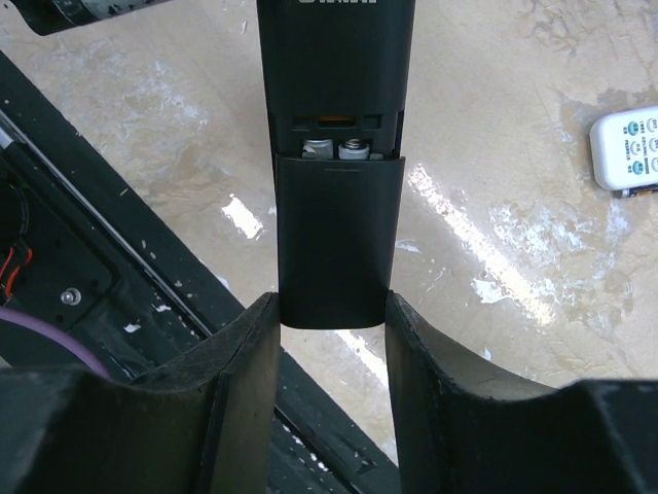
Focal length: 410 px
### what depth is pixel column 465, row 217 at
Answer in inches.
Roughly 11.3in

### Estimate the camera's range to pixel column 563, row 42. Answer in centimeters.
Roughly 27.2cm

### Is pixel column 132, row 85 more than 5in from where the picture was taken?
Yep

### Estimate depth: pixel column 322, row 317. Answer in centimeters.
Roughly 14.1cm

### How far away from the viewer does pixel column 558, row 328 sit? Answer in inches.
Roughly 11.4in

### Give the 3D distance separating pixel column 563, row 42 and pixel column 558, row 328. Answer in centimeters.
Roughly 19.9cm

